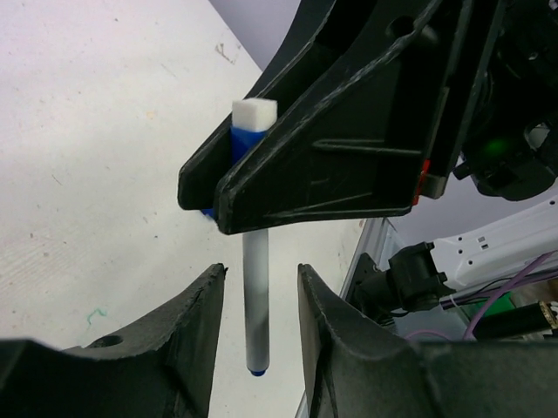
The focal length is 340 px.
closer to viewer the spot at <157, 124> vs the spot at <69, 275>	spot at <69, 275>
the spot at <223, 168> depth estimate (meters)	0.106
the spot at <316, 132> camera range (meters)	0.101
